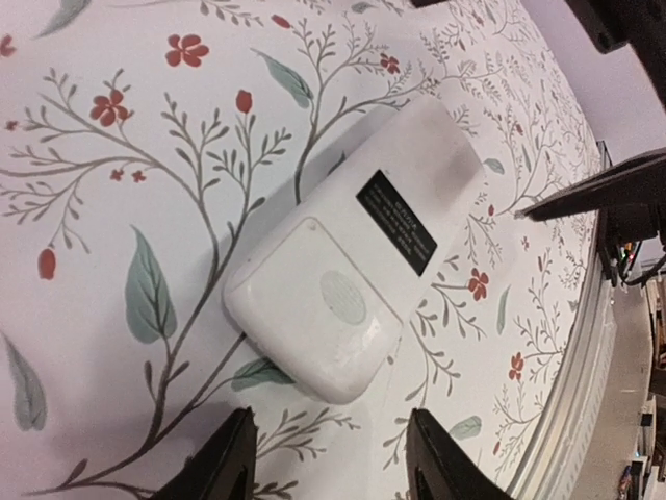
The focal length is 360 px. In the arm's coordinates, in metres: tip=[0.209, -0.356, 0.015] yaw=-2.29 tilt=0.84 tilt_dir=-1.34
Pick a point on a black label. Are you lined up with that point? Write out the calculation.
Black label: pixel (382, 202)
Where the gripper would land if lowered straight down: (302, 415)
Offset right in the picture ≈ 0.020 m
Offset up in the picture ≈ 0.071 m
Picture right, in the arm's axes = (cos(yaw), sin(yaw)) = (cos(-2.29), sin(-2.29)) = (-0.659, -0.752)
Picture up, in the arm's axes = (-sin(yaw), cos(yaw)) = (0.752, -0.659)
Move = offset right × picture right + offset up × picture up = 0.020 × (-0.659, -0.752) + 0.071 × (0.752, -0.659) = (0.040, -0.062) m
Goal = tip + move = (0.209, -0.356) + (0.040, -0.062) = (0.249, -0.418) m
Length of the move = √(0.040² + (-0.062)²) = 0.074 m
Lined up (within 0.02 m)? 0.074 ≥ 0.02, so no
